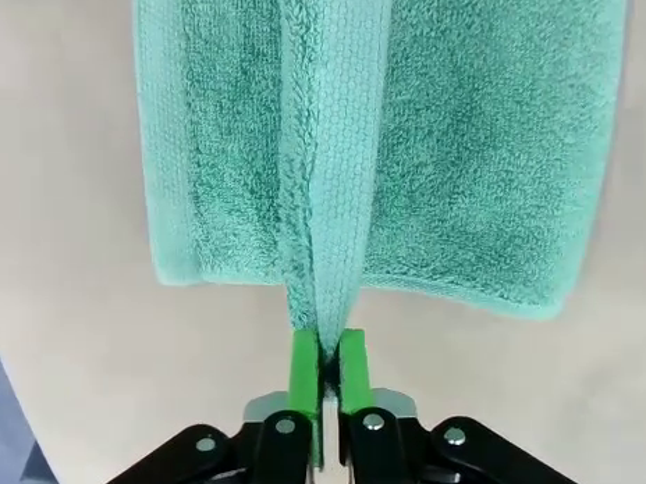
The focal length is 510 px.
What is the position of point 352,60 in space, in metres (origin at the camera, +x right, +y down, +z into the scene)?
(0.008, -0.050, 0.132)

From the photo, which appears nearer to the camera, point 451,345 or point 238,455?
point 238,455

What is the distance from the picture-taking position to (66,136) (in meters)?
0.183

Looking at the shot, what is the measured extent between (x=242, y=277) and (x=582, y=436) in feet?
0.647

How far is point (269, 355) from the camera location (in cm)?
22.0

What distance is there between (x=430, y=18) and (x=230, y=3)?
0.067 metres

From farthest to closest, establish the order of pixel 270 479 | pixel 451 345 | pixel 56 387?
pixel 56 387 → pixel 451 345 → pixel 270 479

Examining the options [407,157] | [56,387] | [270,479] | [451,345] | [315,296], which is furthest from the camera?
[56,387]

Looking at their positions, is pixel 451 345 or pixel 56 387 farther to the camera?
pixel 56 387

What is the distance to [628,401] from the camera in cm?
22.3

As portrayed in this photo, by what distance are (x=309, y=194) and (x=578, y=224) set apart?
0.106 m

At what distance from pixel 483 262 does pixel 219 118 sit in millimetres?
110

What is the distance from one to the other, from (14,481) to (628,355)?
2.477m

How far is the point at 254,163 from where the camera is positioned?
17.9cm

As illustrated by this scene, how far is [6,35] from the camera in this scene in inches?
6.50

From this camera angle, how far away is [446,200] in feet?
0.577

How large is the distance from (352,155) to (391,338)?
99mm

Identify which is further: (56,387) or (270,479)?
(56,387)

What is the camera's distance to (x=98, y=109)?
177 millimetres

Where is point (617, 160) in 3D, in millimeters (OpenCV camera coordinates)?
(113, -31, 170)

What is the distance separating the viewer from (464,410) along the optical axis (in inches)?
8.97

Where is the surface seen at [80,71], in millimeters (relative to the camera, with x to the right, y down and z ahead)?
(-93, -65, 171)

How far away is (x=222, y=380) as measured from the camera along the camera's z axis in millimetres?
229
